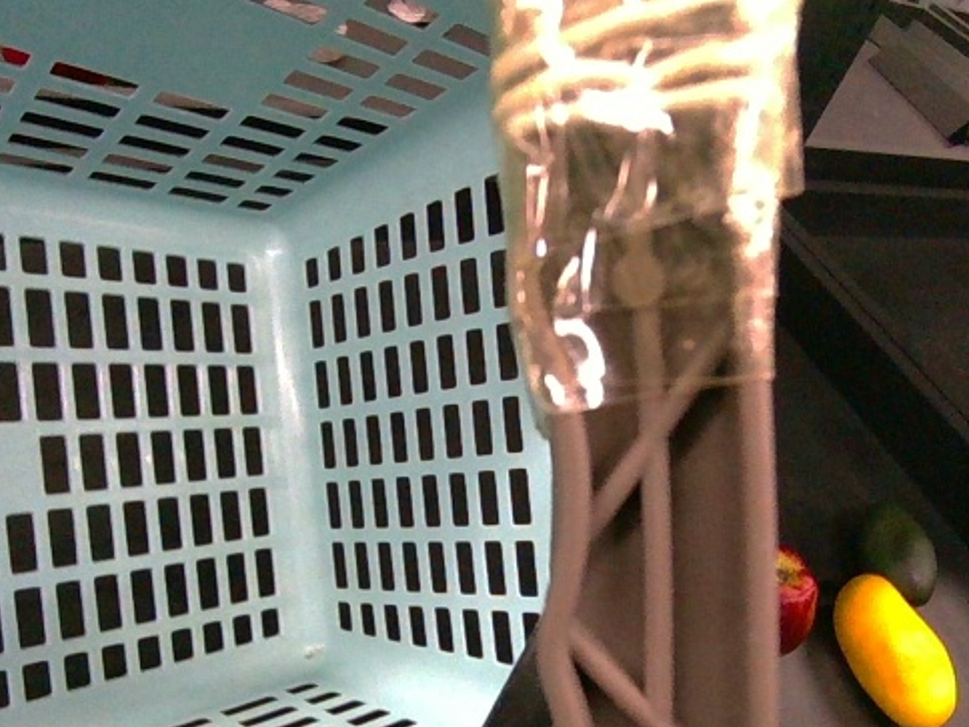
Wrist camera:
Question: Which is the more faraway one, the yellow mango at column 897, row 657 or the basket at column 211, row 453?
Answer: the yellow mango

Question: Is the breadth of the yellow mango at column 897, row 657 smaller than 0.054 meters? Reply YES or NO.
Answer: NO

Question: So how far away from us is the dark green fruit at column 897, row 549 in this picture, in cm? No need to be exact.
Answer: around 67 centimeters

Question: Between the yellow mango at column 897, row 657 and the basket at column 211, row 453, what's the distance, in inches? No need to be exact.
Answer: around 20 inches

